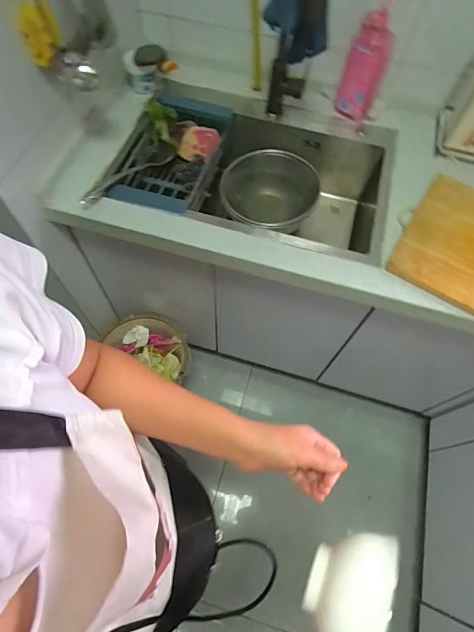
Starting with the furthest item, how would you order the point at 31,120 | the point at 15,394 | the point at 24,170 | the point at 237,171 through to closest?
the point at 237,171 > the point at 24,170 > the point at 31,120 > the point at 15,394

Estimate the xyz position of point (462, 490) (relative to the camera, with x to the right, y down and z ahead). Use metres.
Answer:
(0.662, 0.511, 1.081)

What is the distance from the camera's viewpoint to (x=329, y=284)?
2.481 ft

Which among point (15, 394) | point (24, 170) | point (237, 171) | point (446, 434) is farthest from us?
point (446, 434)

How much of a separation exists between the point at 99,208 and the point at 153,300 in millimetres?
507

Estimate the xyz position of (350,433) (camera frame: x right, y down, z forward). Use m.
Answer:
(0.420, 0.432, 1.356)

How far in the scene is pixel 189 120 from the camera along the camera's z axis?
95.5cm

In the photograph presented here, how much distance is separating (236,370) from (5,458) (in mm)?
1248

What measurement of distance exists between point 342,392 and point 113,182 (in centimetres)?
105.1

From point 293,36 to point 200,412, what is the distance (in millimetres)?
728

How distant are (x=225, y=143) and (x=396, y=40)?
1.485 ft

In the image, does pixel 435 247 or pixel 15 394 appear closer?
pixel 15 394

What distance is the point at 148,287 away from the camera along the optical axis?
48.34 inches

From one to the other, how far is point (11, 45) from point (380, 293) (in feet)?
2.649

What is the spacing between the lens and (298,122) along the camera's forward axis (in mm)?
970

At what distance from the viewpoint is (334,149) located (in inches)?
38.99

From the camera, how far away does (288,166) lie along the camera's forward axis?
3.394 feet

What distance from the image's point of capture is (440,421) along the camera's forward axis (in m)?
1.249

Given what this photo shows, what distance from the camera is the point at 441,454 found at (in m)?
1.181

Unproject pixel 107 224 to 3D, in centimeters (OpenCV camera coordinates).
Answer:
(-27.2, -19.1, 77.4)

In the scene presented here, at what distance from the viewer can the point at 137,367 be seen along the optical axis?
0.409m

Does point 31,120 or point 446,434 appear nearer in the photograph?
point 31,120

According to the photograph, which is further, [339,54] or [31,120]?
[339,54]
